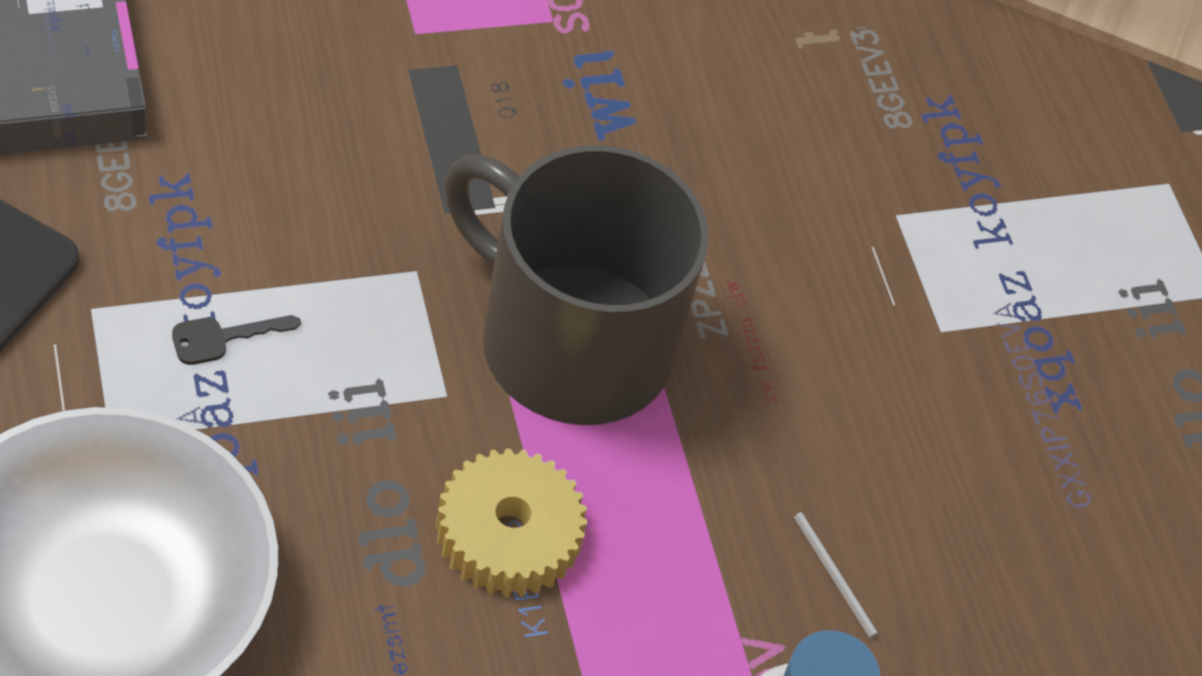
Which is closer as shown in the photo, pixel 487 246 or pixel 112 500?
pixel 112 500

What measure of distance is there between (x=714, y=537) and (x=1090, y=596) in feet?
0.519

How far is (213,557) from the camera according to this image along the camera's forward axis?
88.4 cm

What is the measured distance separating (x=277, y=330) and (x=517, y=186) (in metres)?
0.125

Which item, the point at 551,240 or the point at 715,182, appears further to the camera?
the point at 715,182

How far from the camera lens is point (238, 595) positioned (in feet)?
2.852

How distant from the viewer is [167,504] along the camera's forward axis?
2.932 ft

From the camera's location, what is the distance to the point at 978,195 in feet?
3.454

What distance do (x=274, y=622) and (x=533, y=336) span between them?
15.2 centimetres

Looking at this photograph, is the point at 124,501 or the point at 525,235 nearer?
the point at 124,501

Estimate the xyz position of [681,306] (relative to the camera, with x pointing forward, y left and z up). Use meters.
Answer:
(0.907, -0.032, 0.013)

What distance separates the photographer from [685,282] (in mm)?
896

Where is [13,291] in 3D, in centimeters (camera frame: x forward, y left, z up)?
(94.0, 24.3, 1.9)

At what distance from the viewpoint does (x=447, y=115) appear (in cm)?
103.6

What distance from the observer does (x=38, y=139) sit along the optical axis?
986 mm

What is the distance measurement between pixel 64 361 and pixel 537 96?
0.254m

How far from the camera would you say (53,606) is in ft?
2.845
